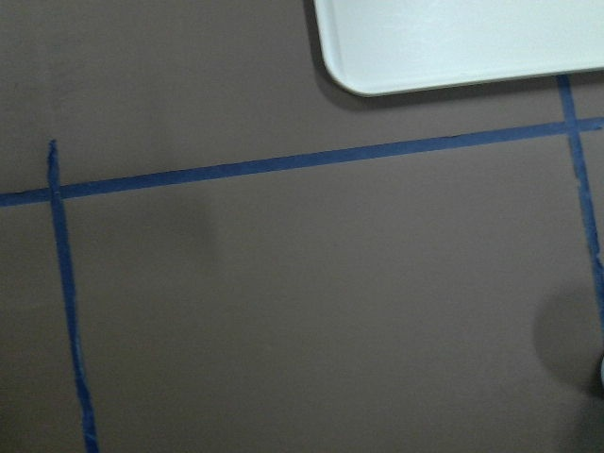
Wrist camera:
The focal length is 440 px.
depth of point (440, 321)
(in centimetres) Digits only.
33.4
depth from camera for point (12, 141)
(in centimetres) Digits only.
32.7
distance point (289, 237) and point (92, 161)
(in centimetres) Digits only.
15.7
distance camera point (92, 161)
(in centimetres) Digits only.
32.9
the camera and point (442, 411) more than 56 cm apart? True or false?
False
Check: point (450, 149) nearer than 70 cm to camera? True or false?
True
